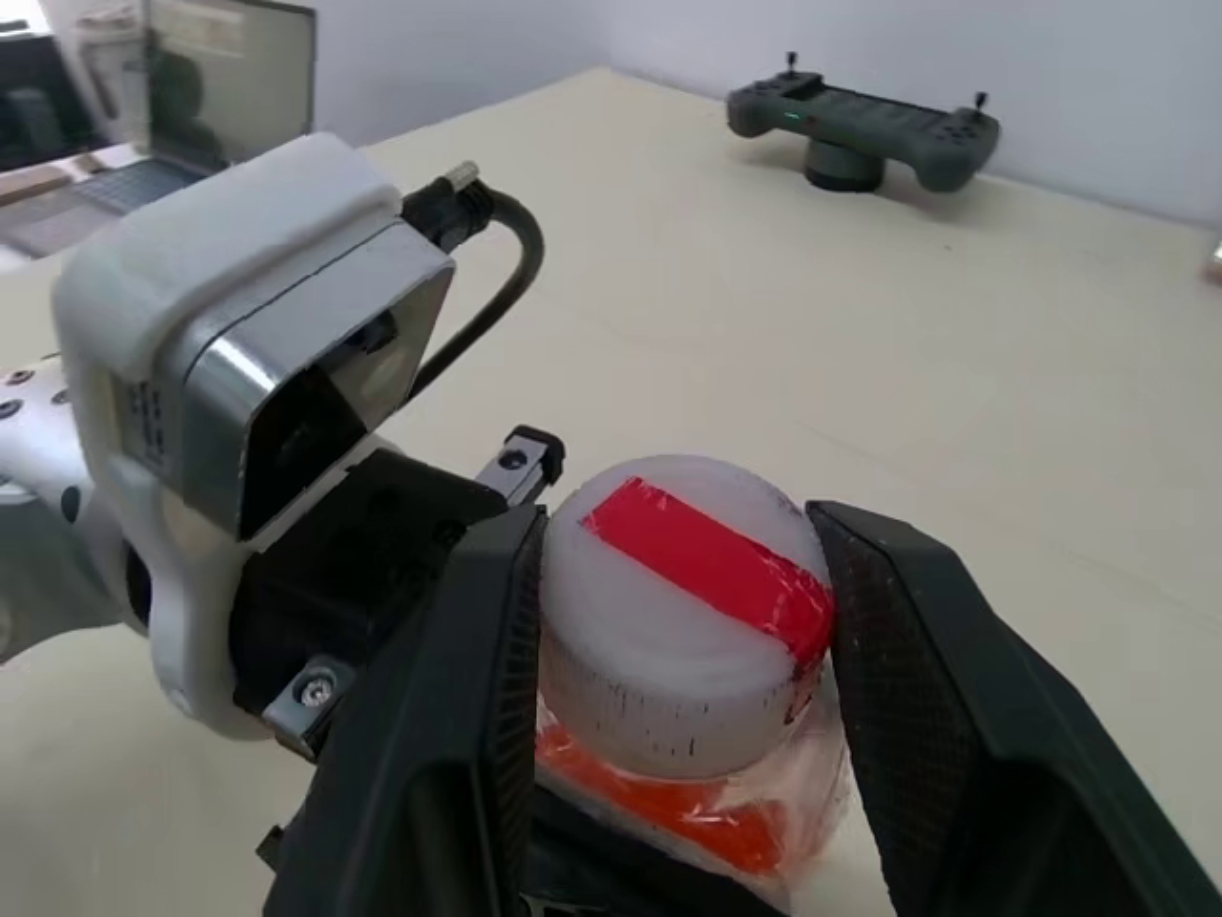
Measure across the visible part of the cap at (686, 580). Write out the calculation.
True size ≈ 4.1 cm
Opposite edges: (686, 457), (686, 778)
Apparent size = 778 − 457 = 321 px
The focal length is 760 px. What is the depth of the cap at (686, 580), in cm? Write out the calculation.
Distance from the camera = focal length × true size / apparent size = 760 × 4.1 / 321 = 9.7 cm
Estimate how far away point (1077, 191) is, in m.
0.584
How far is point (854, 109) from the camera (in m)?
0.586
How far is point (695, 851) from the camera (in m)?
0.114
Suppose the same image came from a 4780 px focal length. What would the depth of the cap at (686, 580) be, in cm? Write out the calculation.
Distance from the camera = focal length × true size / apparent size = 4780 × 4.1 / 321 = 61.1 cm
